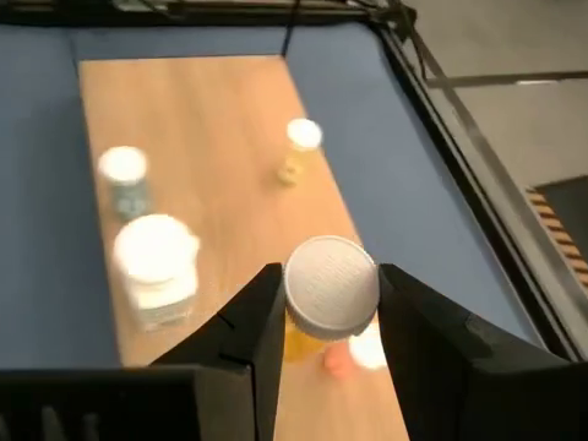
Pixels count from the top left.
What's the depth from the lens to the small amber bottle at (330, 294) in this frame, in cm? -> Close to 10 cm.
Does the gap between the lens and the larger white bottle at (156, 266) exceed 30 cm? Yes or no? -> no
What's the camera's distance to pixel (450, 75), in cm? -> Around 190 cm.
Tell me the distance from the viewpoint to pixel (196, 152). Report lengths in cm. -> 34 cm or so.
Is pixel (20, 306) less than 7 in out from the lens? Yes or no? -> no
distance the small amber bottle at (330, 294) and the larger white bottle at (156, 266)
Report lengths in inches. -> About 5 in.
